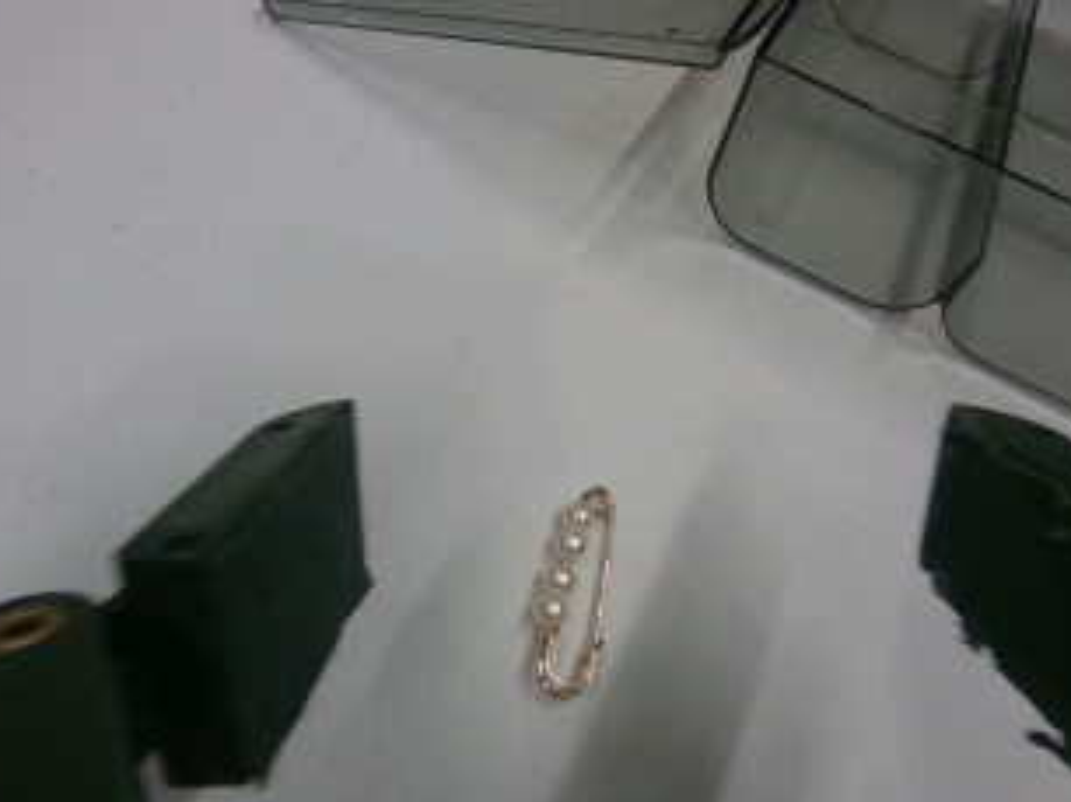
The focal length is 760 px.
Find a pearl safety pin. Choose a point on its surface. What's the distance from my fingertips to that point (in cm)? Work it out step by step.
Where the fingertips would meet: at (638, 471), depth: about 11.4 cm
Pearl safety pin: at (593, 509), depth: about 14.1 cm
Ahead = object depth - fingertip depth = 14.1 - 11.4 = 2.7 cm
Right of the fingertips: about -0.6 cm
Down from the fingertips: about 0.9 cm
Distance = sqrt(ahead^2 + right^2 + down^2) = sqrt(2.7^2 + (-0.6)^2 + 0.9^2) = 2.9 cm
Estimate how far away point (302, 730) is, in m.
0.113
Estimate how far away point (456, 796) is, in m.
0.112
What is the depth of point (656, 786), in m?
0.118
